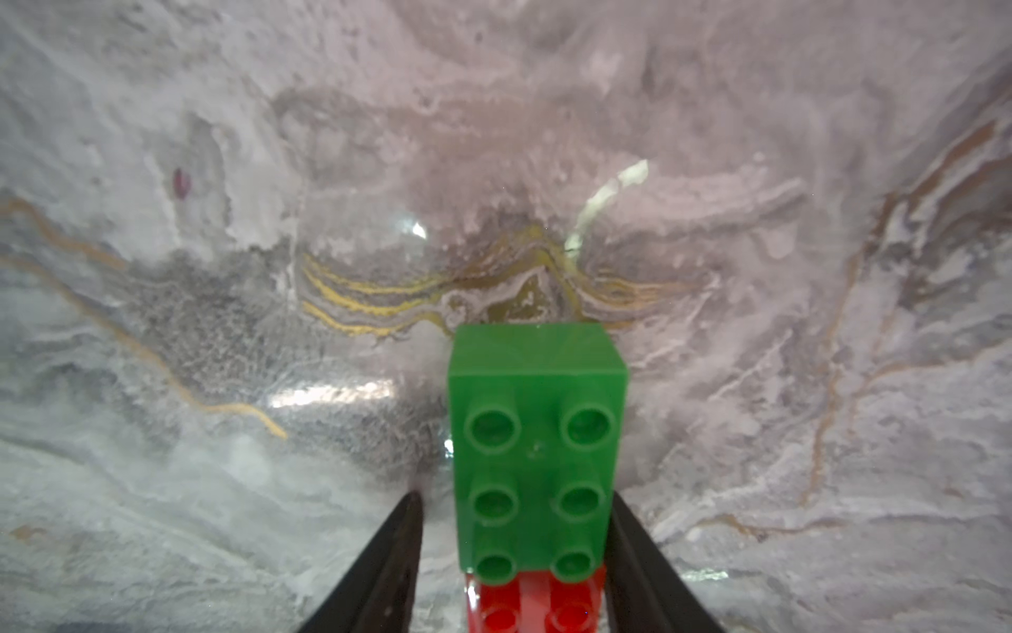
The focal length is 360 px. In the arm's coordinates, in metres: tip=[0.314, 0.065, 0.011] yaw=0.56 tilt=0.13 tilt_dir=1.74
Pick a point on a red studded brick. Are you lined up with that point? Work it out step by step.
Red studded brick: pixel (534, 606)
Going straight down, the gripper lands at: (508, 512)
Offset right in the image ≈ 0.005 m
Offset up in the image ≈ -0.009 m
Image right, in the arm's axes = (cos(yaw), sin(yaw)) = (cos(0.56), sin(0.56)) = (0.847, 0.531)
Image up, in the arm's axes = (-sin(yaw), cos(yaw)) = (-0.531, 0.847)
Move = offset right · image right + offset up · image up = 0.005 · (0.847, 0.531) + (-0.009) · (-0.531, 0.847) = (0.009, -0.005) m
New position = tip + move = (0.314, 0.065) + (0.009, -0.005) = (0.323, 0.060) m
Distance to move = √(0.009² + (-0.005)²) = 0.010 m
Lined up (within 0.02 m)? 0.010 < 0.02, so yes
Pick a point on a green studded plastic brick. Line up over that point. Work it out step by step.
Green studded plastic brick: pixel (536, 437)
Going straight down, the gripper lands at: (508, 512)
Offset right in the image ≈ 0.004 m
Offset up in the image ≈ 0.036 m
Image right, in the arm's axes = (cos(yaw), sin(yaw)) = (cos(0.56), sin(0.56)) = (0.847, 0.531)
Image up, in the arm's axes = (-sin(yaw), cos(yaw)) = (-0.531, 0.847)
Move = offset right · image right + offset up · image up = 0.004 · (0.847, 0.531) + 0.036 · (-0.531, 0.847) = (-0.016, 0.033) m
New position = tip + move = (0.314, 0.065) + (-0.016, 0.033) = (0.298, 0.098) m
Distance to move = √((-0.016)² + 0.033²) = 0.037 m
Already lined up (within 0.02 m)? 0.037 ≥ 0.02, so no
